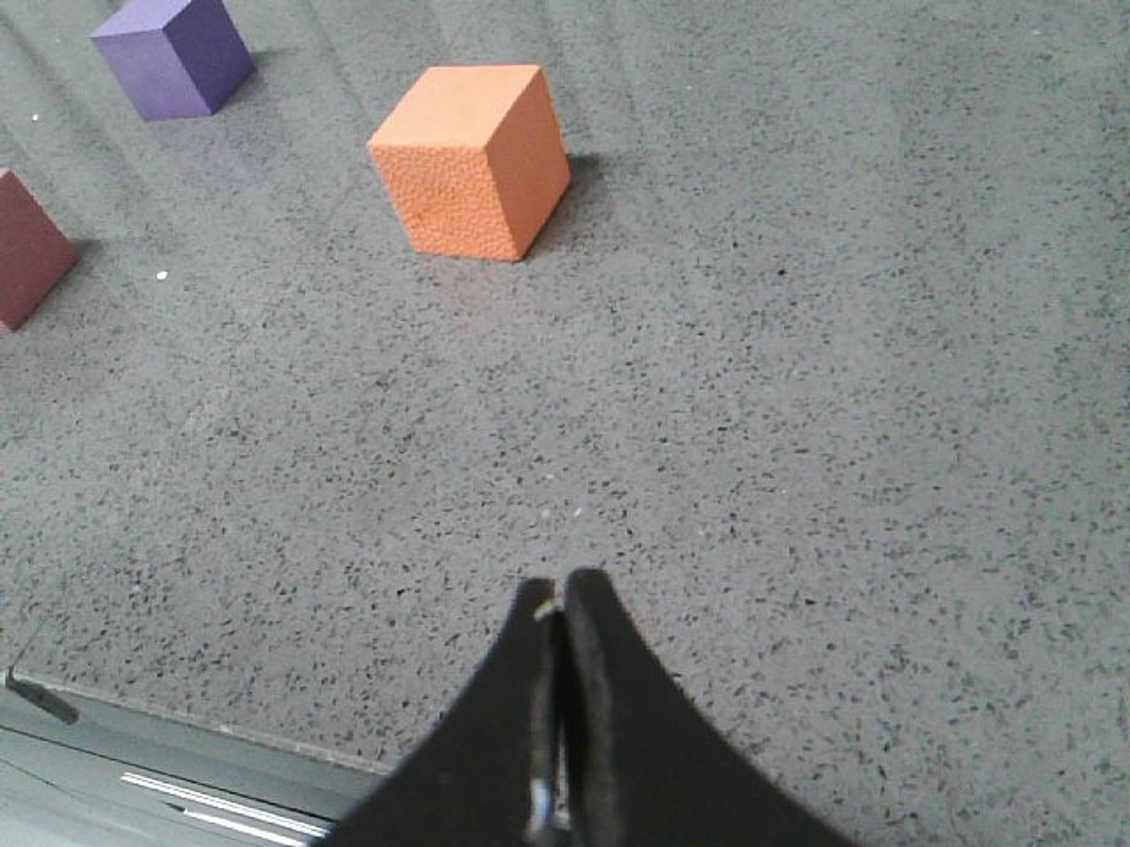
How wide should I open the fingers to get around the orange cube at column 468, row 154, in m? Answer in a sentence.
The physical width of the orange cube at column 468, row 154 comes out to 0.09m.
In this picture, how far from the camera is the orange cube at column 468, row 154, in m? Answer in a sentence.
From the lens, the orange cube at column 468, row 154 is about 0.36m away.
